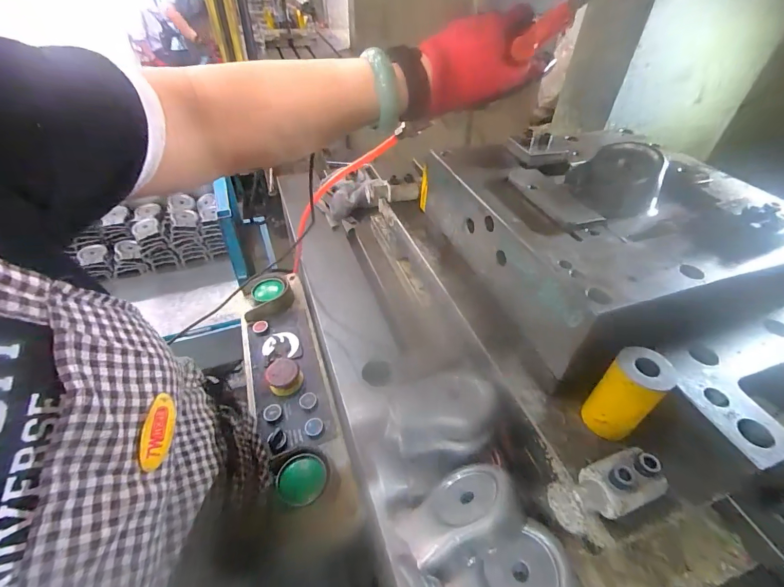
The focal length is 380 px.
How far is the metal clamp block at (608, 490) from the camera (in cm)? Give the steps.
Edge pixels: (554, 515), (661, 462)
True size ≈ 10.7 cm
Size in pixels = √((661 − 554)² + (515 − 462)²) = 119 px
Depth = focal length × true size / size in pixels = 380 × 10.7 / 119 = 34.2 cm
